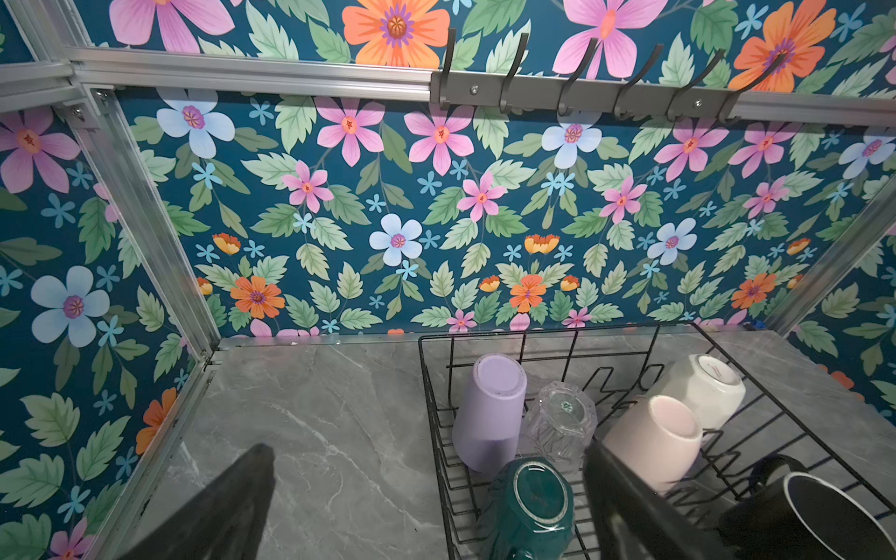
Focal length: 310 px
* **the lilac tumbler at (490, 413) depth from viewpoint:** 0.343 metres
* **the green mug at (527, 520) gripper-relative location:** Right by 0.084 metres, then down by 0.195 metres, then forward by 0.088 metres
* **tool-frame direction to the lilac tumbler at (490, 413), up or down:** Down
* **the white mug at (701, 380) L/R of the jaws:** Right
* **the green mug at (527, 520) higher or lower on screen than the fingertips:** Lower
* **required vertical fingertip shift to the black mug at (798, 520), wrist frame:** Down by 0.215 metres
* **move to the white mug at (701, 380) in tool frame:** Right by 0.340 metres, then down by 0.184 metres, then forward by 0.229 metres
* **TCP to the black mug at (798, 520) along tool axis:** 0.097 metres
